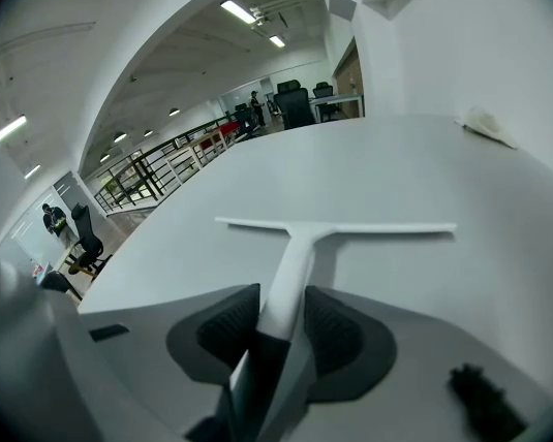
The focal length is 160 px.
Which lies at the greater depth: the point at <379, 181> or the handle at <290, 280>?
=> point at <379, 181>
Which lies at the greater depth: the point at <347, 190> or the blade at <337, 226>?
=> point at <347, 190>
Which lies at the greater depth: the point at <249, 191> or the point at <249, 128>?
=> point at <249, 128>
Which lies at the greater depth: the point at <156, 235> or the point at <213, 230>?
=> point at <156, 235>
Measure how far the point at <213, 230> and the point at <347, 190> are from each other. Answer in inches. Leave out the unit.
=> 7.4
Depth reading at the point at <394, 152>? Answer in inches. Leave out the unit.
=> 8.9
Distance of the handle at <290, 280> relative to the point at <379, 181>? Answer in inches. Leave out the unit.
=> 6.9
